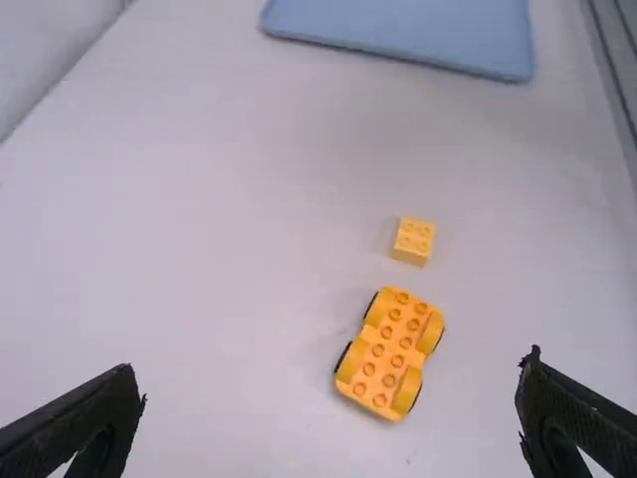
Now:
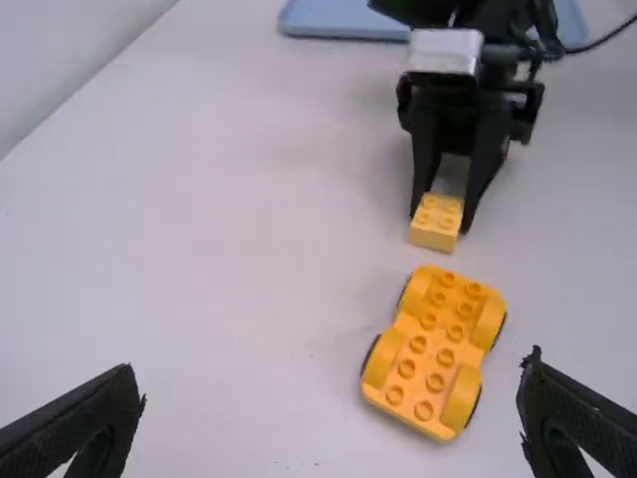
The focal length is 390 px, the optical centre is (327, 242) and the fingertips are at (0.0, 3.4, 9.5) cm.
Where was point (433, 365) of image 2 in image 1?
[388, 367]
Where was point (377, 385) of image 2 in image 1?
[347, 381]
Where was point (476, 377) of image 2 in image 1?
[419, 376]
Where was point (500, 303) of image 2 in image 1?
[440, 318]
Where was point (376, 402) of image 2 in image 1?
[346, 394]
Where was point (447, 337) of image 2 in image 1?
[399, 345]
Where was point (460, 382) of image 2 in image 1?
[407, 380]
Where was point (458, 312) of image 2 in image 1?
[408, 325]
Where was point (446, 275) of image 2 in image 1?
[402, 294]
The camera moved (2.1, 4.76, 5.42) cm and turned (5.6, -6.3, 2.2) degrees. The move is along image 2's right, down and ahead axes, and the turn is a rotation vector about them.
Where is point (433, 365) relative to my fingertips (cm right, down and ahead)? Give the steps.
Same point in image 1: (388, 367)
Lens distortion: small
With the camera's turn undone = (388, 367) rotated by (-5.6, 6.3, -2.2) degrees = (442, 411)
Parallax in y = 411 - 365 = 46 px
Pixels from centre = 411 - 242 = 169 px
Depth = (focal length · move down - pixels from centre · move ahead) / parallax = (390 · 4.76 - 169 · 5.42) / 46 = (1856.4 - 915.98) / 46 = 940.42 / 46 = 20.4 cm
Right of the camera = (x - centre x) · depth / focal length = (433 - 327) · 20.4 / 390 = 5.5 cm
Down from the camera = (y - centre y) · depth / focal length = (365 - 242) · 20.4 / 390 = 6.4 cm
From the fingertips = (right, down, depth) - fingertips = (5.5, 6.4, 20.4) - (0.0, 3.4, 9.5) = (5.5, 3.0, 10.9) cm
Between the fingers? no
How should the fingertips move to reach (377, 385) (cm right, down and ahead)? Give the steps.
Same point in image 1: (347, 381)
Lens distortion: small
With the camera's turn undone = (347, 381) rotated by (-5.6, 6.3, -2.2) degrees = (399, 426)
Parallax in y = 426 - 385 = 41 px
Pixels from centre = 426 - 242 = 184 px
Depth = (focal length · move down - pixels from centre · move ahead) / parallax = (390 · 4.76 - 184 · 5.42) / 41 = (1856.4 - 997.28) / 41 = 859.12 / 41 = 21.0 cm
Right of the camera = (x - centre x) · depth / focal length = (377 - 327) · 21.0 / 390 = 2.7 cm
Down from the camera = (y - centre y) · depth / focal length = (385 - 242) · 21.0 / 390 = 7.7 cm
From the fingertips = (right, down, depth) - fingertips = (2.7, 7.7, 21.0) - (0.0, 3.4, 9.5) = (2.7, 4.3, 11.5) cm
Between the fingers? no
